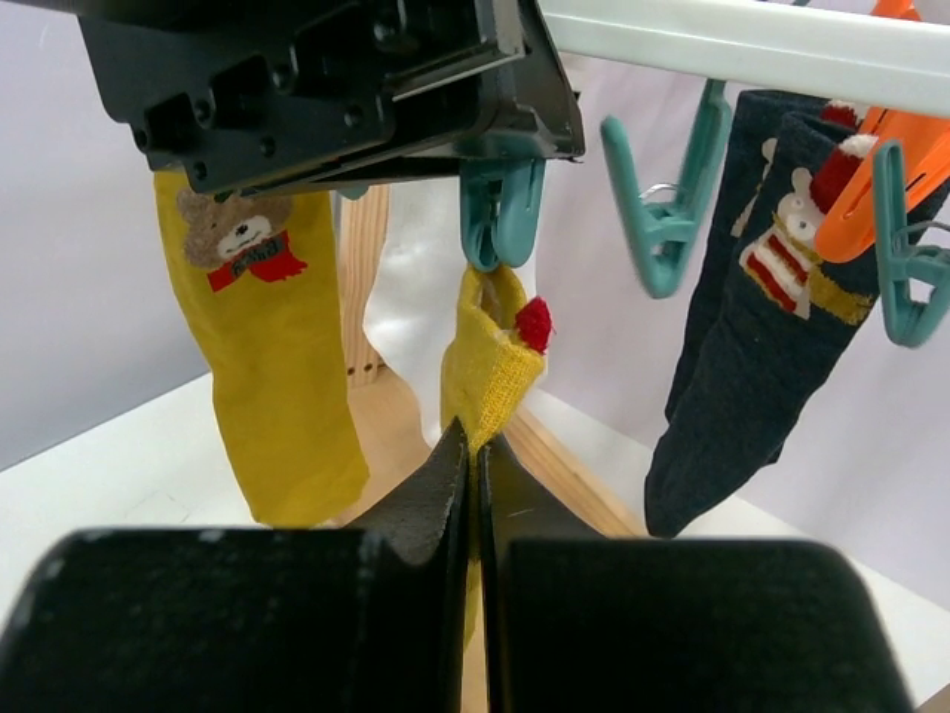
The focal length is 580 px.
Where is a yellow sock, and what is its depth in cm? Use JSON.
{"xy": [253, 263], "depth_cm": 25.4}
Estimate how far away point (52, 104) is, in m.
0.45
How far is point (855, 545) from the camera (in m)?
0.59
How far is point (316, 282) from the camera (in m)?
0.29
